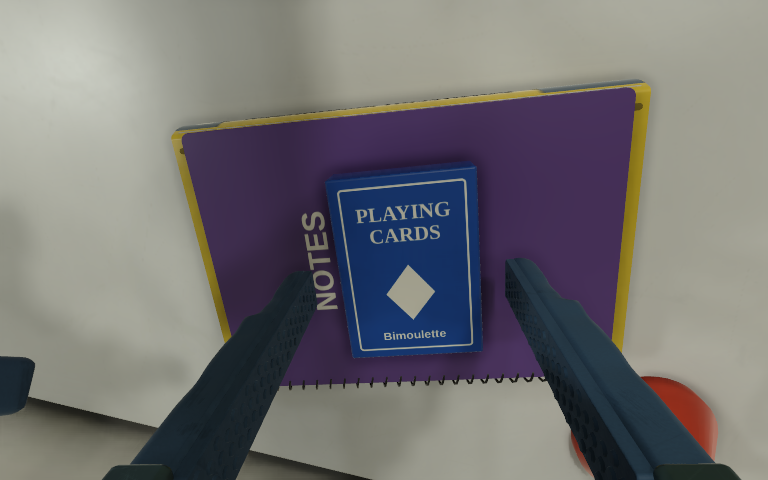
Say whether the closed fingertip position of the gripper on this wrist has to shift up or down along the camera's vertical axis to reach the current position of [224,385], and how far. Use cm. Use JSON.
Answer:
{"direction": "down", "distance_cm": 1.9}

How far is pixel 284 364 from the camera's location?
12.8 cm

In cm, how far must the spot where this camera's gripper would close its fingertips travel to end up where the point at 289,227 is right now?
7.2

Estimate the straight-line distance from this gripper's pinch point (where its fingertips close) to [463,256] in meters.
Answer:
0.03

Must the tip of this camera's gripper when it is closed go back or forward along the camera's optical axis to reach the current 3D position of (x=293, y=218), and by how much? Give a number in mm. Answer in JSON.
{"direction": "forward", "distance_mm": 31}

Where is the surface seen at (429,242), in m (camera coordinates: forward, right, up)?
(0.176, 0.021, -0.001)

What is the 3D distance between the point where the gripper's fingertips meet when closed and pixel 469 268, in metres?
0.03

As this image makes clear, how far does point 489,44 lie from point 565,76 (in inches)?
1.74

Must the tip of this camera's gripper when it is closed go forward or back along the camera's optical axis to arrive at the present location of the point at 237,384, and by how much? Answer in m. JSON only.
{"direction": "back", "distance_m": 0.067}

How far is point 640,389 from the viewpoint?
0.276 feet

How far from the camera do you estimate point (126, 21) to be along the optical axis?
8.45 inches

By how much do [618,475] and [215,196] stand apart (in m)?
0.19

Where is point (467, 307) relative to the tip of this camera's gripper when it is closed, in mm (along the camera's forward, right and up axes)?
(18, 29, -14)

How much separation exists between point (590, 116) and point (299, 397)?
0.851ft

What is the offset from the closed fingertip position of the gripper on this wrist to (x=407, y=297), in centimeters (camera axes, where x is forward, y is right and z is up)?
(1.9, 0.1, -0.9)

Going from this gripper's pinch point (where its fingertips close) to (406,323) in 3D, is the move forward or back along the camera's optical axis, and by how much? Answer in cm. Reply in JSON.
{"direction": "forward", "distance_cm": 2.3}

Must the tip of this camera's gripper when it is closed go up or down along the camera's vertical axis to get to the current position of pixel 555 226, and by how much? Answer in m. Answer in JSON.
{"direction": "up", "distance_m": 0.025}

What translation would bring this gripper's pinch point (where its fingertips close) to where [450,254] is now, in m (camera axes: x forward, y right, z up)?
(0.010, 0.020, 0.012)

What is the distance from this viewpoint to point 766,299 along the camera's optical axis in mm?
240

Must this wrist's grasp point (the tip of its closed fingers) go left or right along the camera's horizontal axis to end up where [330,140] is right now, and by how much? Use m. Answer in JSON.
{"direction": "left", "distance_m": 0.036}
